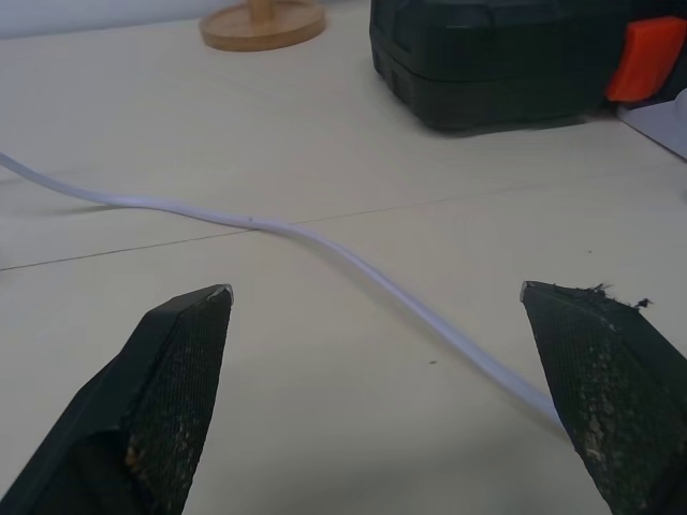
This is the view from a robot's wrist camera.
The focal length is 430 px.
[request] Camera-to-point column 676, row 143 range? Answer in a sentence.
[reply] It's 25.2 centimetres away.
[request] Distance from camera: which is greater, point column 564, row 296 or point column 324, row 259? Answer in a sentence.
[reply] Point column 324, row 259 is the farther one.
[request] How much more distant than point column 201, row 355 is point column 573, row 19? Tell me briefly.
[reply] About 15.7 centimetres further away.
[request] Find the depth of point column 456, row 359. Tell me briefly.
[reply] 15.2 centimetres or so.
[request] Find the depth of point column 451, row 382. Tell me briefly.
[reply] About 14.4 centimetres.
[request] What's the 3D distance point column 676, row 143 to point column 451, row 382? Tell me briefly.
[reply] Around 22.6 centimetres.
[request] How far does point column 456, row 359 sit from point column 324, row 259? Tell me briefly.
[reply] Just about 7.8 centimetres.
